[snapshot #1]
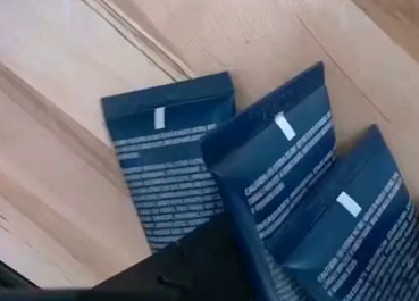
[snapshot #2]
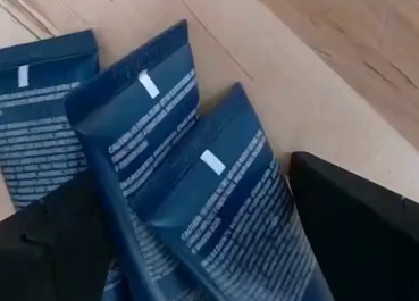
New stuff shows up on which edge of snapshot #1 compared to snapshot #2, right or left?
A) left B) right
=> A)
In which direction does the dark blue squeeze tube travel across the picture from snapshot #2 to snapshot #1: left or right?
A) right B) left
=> A)
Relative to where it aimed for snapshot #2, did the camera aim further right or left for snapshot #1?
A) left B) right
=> A)
